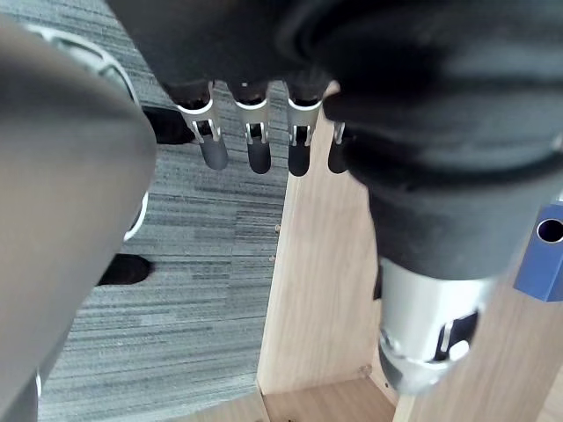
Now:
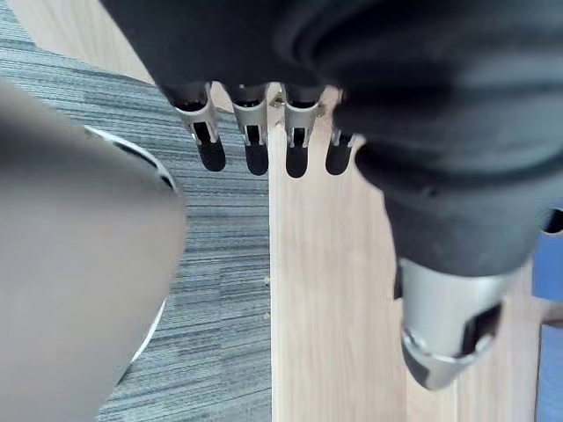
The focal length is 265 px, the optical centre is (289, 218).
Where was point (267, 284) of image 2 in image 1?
[277, 231]
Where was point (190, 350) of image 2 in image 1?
[203, 276]
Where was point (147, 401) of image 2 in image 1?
[162, 310]
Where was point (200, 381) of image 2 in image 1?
[208, 301]
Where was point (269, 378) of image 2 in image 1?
[266, 308]
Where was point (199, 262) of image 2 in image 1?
[219, 202]
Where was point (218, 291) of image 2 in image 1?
[233, 230]
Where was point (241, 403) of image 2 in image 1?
[239, 324]
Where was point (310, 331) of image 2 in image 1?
[308, 277]
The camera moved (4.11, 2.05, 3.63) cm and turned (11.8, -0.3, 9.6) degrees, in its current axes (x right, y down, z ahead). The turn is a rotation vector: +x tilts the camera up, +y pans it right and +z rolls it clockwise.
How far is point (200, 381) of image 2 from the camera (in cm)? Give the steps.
In image 1: (208, 301)
Lens distortion: small
Without the rotation = (208, 301) rotated by (-11.8, 0.3, -9.6) degrees = (223, 380)
Parallax in x = 223 − 200 = 23 px
Pixels from centre = 223 − 289 = -66 px
Depth = (focal length × move right − pixels from centre × move ahead) ÷ parallax = (265 × 4.11 − (-66) × 3.63) ÷ 23 = (1089.15 − (-239.58)) ÷ 23 = 1328.73 ÷ 23 = 57.8 cm
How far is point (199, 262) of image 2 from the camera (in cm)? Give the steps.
In image 1: (219, 202)
Lens distortion: small
Without the rotation = (219, 202) rotated by (-11.8, 0.3, -9.6) degrees = (222, 269)
Parallax in x = 222 − 199 = 23 px
Pixels from centre = 222 − 289 = -67 px
Depth = (focal length × move right − pixels from centre × move ahead) ÷ parallax = (265 × 4.11 − (-67) × 3.63) ÷ 23 = (1089.15 − (-243.21)) ÷ 23 = 1332.36 ÷ 23 = 57.9 cm
